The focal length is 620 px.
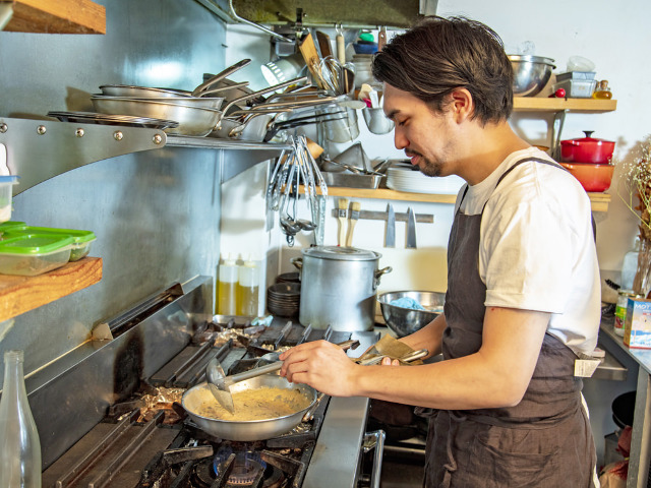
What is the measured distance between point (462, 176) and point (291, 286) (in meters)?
1.40

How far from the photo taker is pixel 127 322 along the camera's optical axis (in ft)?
5.03

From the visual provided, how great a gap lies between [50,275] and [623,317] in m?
2.05

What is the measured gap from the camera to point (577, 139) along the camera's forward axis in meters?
2.41

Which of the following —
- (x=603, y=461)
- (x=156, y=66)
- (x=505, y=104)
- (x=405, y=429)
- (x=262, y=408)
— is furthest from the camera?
(x=603, y=461)

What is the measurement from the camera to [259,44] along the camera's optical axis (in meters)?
2.53

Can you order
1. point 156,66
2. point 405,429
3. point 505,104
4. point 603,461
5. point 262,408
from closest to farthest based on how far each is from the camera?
1. point 505,104
2. point 262,408
3. point 156,66
4. point 405,429
5. point 603,461

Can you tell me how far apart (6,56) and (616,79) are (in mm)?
2335

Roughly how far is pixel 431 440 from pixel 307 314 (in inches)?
35.4

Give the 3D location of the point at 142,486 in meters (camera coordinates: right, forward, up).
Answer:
(-0.33, 1.11, -0.44)

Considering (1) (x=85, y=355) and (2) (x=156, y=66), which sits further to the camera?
(2) (x=156, y=66)

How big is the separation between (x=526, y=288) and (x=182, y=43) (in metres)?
1.38

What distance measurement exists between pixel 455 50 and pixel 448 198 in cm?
136

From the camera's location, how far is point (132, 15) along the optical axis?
4.98 feet

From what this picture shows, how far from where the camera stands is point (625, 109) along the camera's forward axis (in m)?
2.56

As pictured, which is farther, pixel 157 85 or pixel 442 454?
pixel 157 85

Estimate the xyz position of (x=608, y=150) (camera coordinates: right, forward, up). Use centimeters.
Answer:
(111, 241, 36)

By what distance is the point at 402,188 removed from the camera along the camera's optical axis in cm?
245

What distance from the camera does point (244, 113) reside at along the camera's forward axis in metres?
1.54

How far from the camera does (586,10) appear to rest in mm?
2527

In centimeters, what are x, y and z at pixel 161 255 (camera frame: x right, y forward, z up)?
(-48, 181, -3)

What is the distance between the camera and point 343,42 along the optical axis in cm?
245

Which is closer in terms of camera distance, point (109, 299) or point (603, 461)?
point (109, 299)
